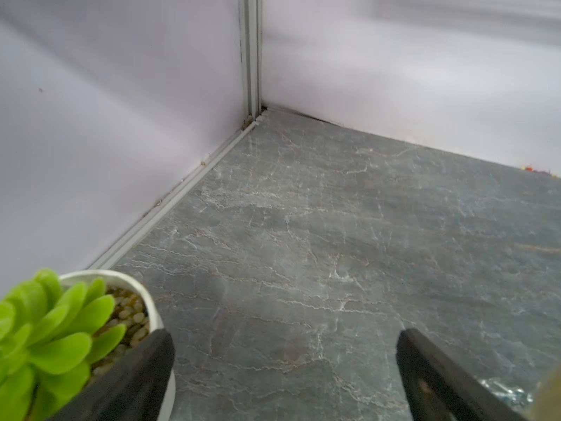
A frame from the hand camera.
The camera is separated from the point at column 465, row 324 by 214 millimeters.
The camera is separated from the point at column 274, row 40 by 449 millimeters.
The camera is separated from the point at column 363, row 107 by 462 millimeters.
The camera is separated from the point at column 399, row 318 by 215 millimeters.
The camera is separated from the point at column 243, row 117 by 516 millimeters.
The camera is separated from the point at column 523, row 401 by 177 millimeters.
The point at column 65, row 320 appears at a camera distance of 95 millimeters.
